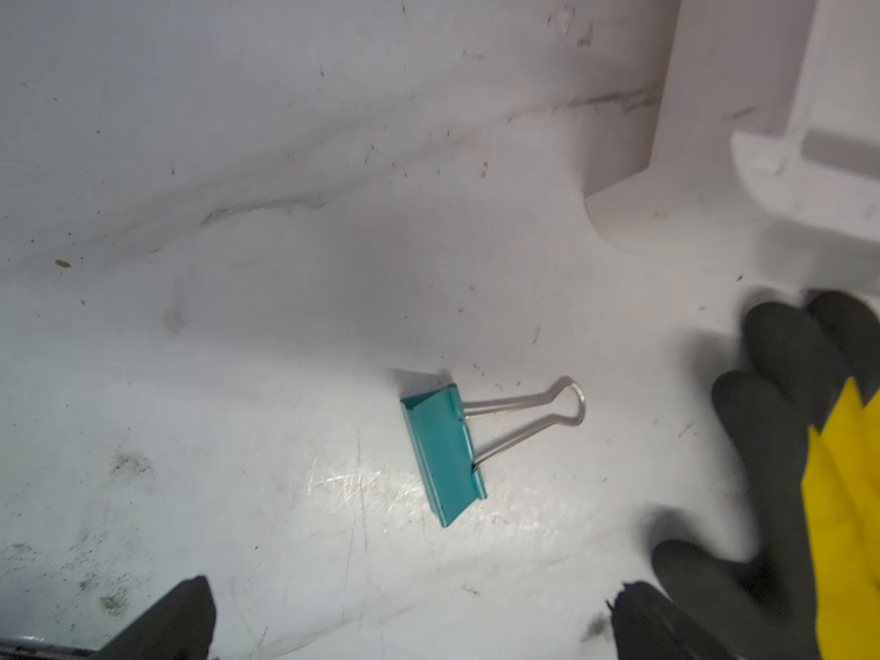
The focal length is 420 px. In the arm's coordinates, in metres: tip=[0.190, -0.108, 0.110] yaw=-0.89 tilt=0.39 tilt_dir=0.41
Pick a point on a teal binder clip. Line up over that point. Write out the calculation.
Teal binder clip: pixel (435, 413)
Where the gripper would land: (398, 465)
Gap right in the picture ≈ 0.015 m
Gap up in the picture ≈ 0.025 m
Picture right, in the arm's axes = (cos(yaw), sin(yaw)) = (cos(-0.89), sin(-0.89)) = (0.629, -0.777)
Picture up, in the arm's axes = (-sin(yaw), cos(yaw)) = (0.777, 0.629)
Move = gap right × picture right + gap up × picture up = 0.015 × (0.629, -0.777) + 0.025 × (0.777, 0.629) = (0.029, 0.004) m
Target = tip + move = (0.190, -0.108) + (0.029, 0.004) = (0.219, -0.104) m
Length of the move = √(0.029² + 0.004²) = 0.029 m
Lined up already (within 0.02 m)? 0.029 ≥ 0.02, so no
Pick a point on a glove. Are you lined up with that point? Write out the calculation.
Glove: pixel (824, 610)
Where the gripper would land: (398, 465)
Gap right in the picture ≈ 0.184 m
Gap up in the picture ≈ -0.057 m
Picture right, in the arm's axes = (cos(yaw), sin(yaw)) = (cos(-0.89), sin(-0.89)) = (0.629, -0.777)
Picture up, in the arm's axes = (-sin(yaw), cos(yaw)) = (0.777, 0.629)
Move = gap right × picture right + gap up × picture up = 0.184 × (0.629, -0.777) + (-0.057) × (0.777, 0.629) = (0.071, -0.179) m
Target = tip + move = (0.190, -0.108) + (0.071, -0.179) = (0.261, -0.287) m
Length of the move = √(0.071² + (-0.179)²) = 0.193 m
Lined up (within 0.02 m)? 0.193 ≥ 0.02, so no
